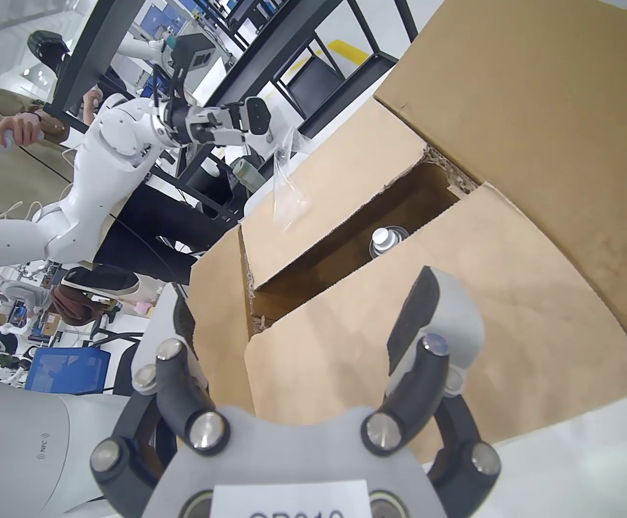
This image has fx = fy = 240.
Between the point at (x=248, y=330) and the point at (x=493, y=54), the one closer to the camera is the point at (x=493, y=54).
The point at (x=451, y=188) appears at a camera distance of 174 millimetres.
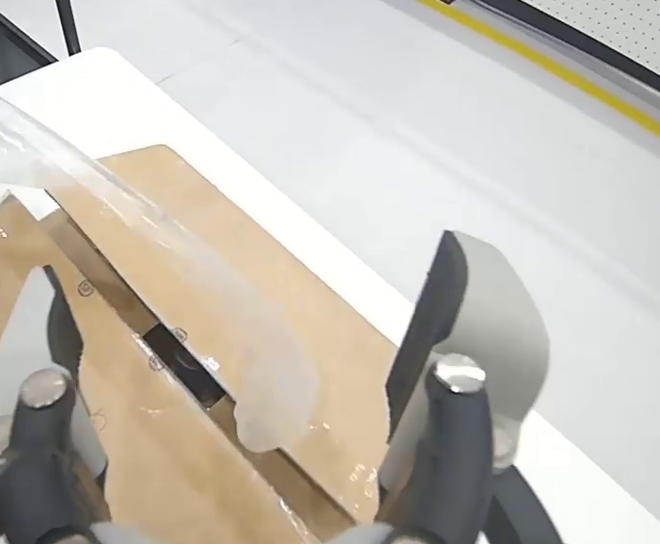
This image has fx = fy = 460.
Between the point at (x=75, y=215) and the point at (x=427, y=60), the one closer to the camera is the point at (x=75, y=215).
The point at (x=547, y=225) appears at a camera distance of 1465 millimetres.
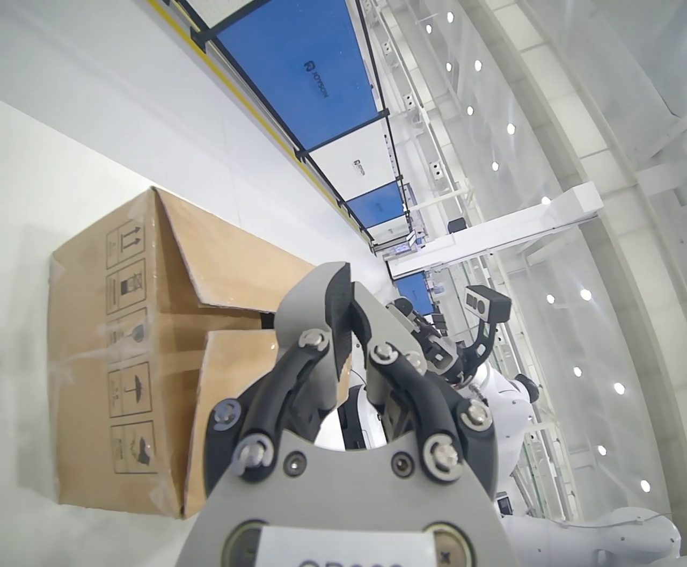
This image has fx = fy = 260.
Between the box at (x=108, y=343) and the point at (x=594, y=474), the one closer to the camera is the box at (x=108, y=343).
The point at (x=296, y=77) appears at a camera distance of 2087 millimetres.
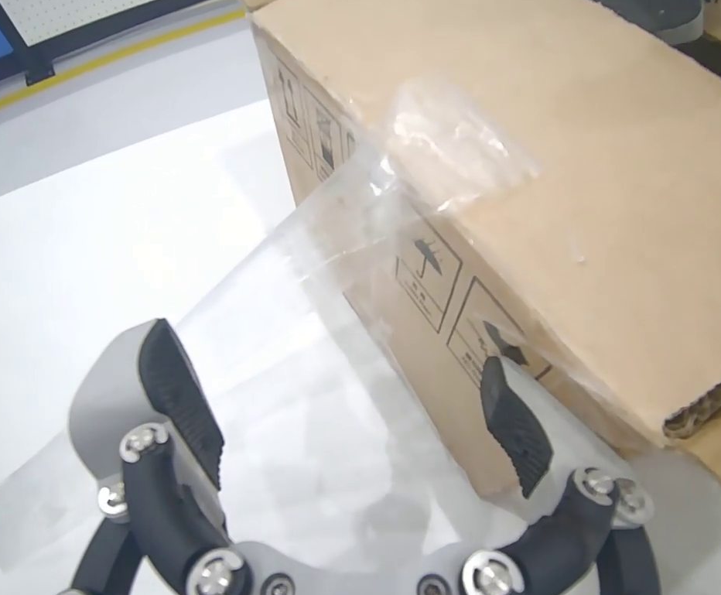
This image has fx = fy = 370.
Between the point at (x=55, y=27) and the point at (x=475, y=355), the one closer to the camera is the point at (x=475, y=355).
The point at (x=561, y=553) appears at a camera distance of 60 millimetres.
